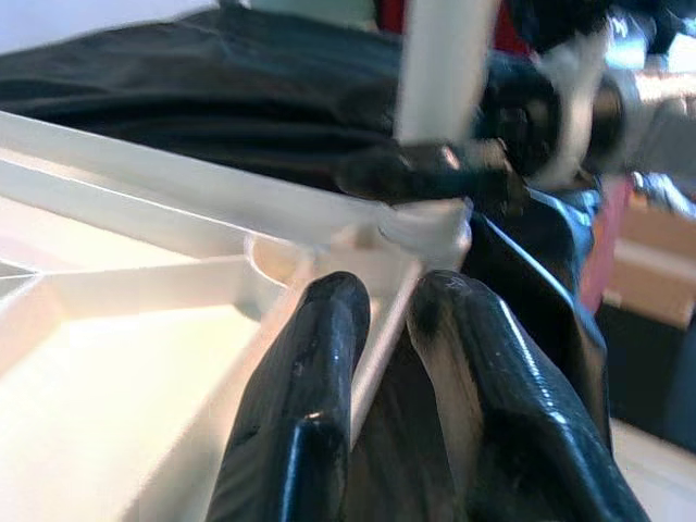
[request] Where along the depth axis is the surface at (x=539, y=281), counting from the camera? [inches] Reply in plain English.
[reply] Seen from the camera, the surface at (x=539, y=281) lies at a depth of 9.5 in.
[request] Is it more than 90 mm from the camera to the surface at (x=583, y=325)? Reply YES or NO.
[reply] YES
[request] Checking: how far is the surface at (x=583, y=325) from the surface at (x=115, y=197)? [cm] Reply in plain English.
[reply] From the surface at (x=583, y=325) to the surface at (x=115, y=197) it is 26.0 cm.
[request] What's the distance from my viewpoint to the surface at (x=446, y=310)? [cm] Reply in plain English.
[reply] Relative to the camera, the surface at (x=446, y=310) sits at a depth of 7.7 cm.
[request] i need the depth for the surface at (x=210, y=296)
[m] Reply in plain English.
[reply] The distance between the lens and the surface at (x=210, y=296) is 0.209 m.
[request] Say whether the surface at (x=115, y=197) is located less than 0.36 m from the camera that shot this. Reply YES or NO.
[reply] YES
